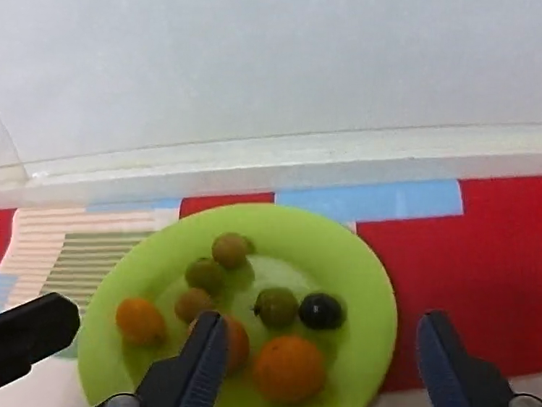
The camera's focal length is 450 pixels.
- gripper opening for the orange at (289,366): 1.6 in
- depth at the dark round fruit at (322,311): 10.5 in
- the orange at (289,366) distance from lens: 8.9 in
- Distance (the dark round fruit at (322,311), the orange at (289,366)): 1.9 in
